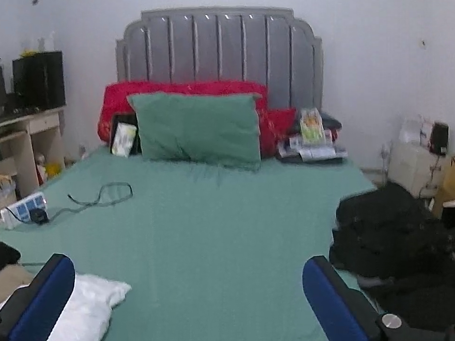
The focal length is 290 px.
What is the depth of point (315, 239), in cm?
77.5
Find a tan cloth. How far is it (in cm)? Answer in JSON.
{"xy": [3, 283], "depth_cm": 52.7}
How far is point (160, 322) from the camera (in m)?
0.53
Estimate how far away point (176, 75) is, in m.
1.94
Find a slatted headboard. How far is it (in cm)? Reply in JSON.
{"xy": [265, 46], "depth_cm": 176.2}
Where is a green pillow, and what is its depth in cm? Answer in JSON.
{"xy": [179, 126], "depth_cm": 140.7}
